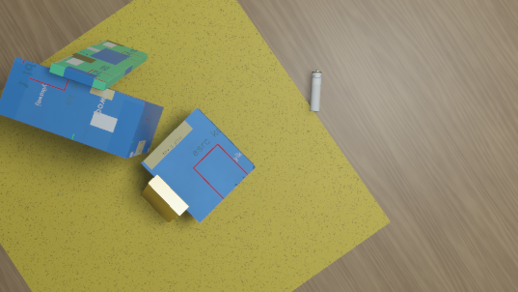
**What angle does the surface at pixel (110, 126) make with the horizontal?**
Around 0 degrees.

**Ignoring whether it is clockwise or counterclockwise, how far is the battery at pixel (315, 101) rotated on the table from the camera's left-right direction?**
Around 86 degrees.

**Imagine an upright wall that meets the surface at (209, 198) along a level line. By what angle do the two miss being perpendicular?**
Around 0 degrees.

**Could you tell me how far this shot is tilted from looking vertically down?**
Around 3 degrees.

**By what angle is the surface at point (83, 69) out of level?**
Around 72 degrees.

